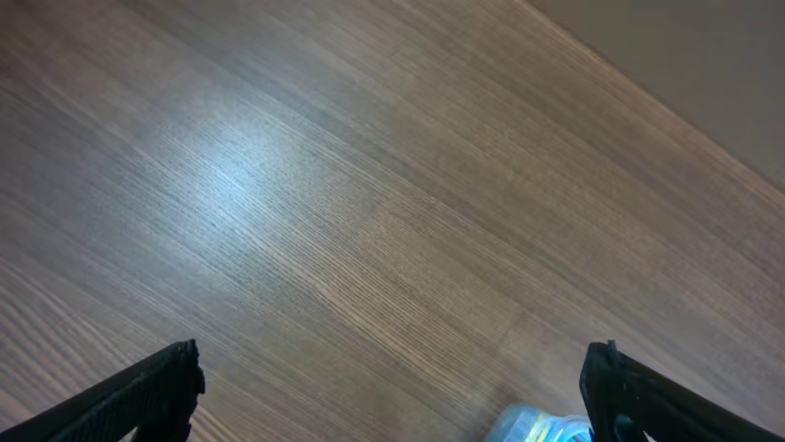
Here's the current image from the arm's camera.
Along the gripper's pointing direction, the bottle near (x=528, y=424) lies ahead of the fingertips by 157 mm.
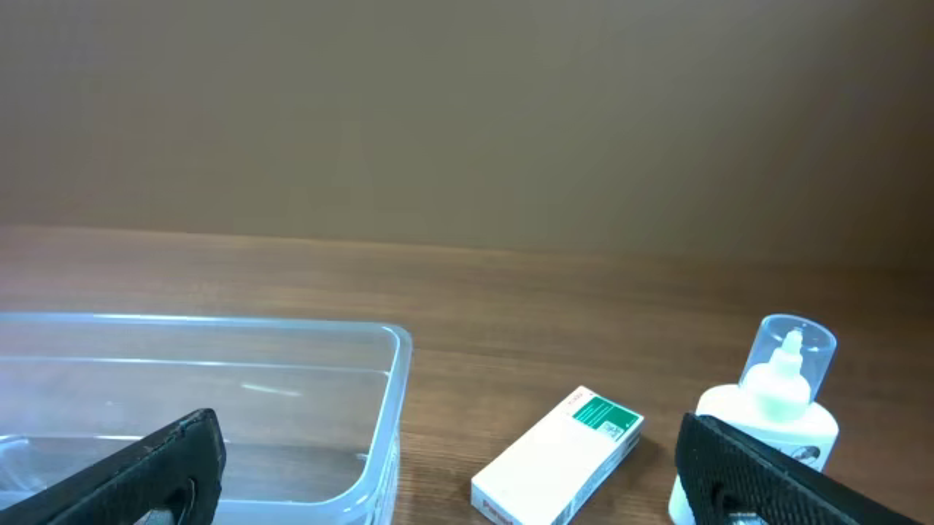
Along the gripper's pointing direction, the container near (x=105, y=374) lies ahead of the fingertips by 186 mm.
